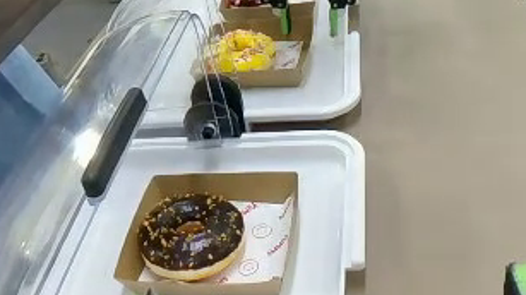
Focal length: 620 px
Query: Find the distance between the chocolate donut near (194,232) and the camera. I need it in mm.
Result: 523
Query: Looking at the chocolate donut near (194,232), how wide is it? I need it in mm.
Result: 90
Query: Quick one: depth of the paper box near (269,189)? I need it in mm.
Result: 571
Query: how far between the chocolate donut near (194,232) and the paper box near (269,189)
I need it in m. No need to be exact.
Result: 0.09
